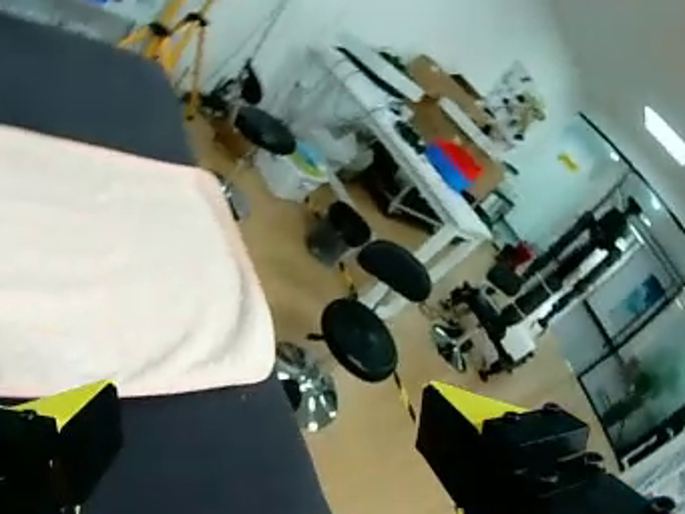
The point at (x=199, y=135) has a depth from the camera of 82 in.
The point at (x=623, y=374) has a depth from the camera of 140 in.
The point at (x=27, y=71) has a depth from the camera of 19 in.
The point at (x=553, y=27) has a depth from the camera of 118 in.
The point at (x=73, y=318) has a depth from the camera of 13 in.
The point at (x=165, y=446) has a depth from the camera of 12 in.
